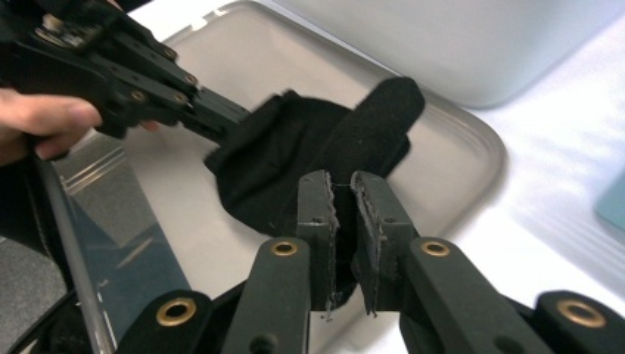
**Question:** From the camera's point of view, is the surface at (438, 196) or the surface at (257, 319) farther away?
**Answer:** That's the surface at (438, 196).

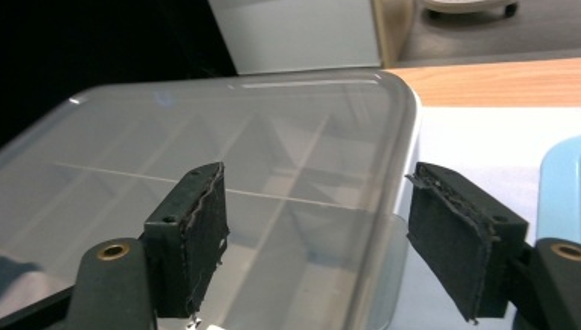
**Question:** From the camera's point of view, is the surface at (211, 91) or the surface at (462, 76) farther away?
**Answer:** That's the surface at (462, 76).

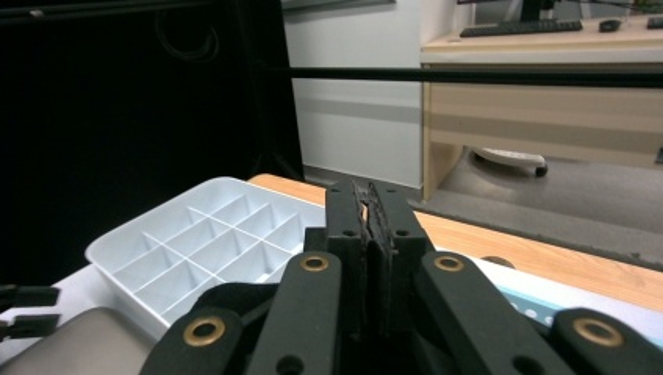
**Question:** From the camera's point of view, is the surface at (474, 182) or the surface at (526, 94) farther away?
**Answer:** That's the surface at (474, 182).

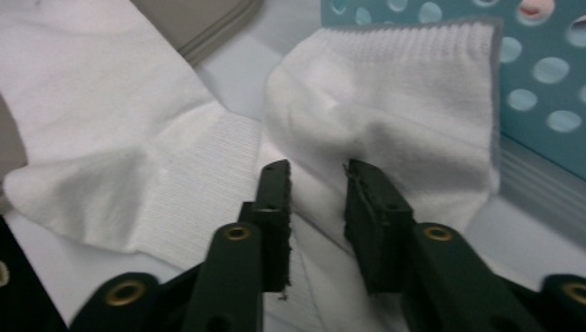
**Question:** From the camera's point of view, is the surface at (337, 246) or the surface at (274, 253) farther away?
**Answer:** That's the surface at (337, 246).

